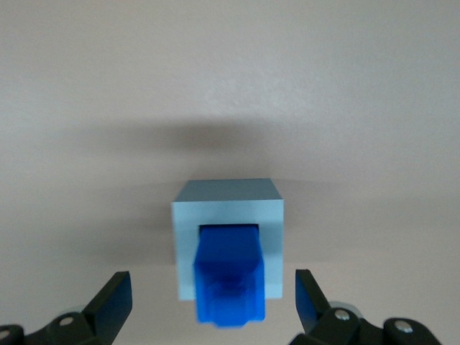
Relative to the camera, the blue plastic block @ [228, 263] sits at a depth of 17.3 centimetres.
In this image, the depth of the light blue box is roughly 22.3 centimetres.
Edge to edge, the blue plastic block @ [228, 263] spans 4.3 centimetres.
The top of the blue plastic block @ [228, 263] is 14.4 centimetres above the table.
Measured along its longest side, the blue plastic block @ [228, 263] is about 7.4 centimetres.
